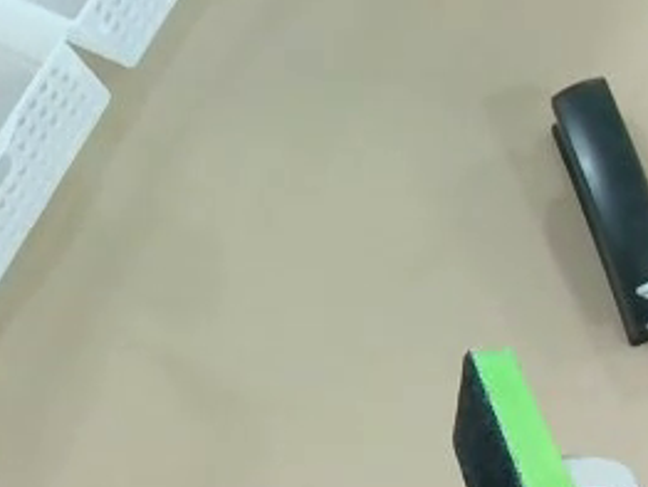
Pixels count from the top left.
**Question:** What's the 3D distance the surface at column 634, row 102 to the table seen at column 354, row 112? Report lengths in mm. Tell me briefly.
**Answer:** It comes to 152 millimeters.

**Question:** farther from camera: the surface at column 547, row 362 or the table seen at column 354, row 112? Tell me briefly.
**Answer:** The table seen at column 354, row 112 lies farther out.

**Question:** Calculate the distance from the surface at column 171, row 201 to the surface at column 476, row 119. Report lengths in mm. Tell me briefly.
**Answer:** Close to 180 millimeters.

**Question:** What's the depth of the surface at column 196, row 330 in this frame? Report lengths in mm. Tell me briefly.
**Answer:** That's 483 millimeters.

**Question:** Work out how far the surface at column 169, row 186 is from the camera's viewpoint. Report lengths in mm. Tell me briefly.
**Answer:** Close to 518 millimeters.

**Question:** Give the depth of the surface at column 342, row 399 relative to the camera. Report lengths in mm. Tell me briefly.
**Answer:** The surface at column 342, row 399 sits about 445 millimeters away.

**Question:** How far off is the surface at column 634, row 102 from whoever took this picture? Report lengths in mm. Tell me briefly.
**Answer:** Maybe 440 millimeters.

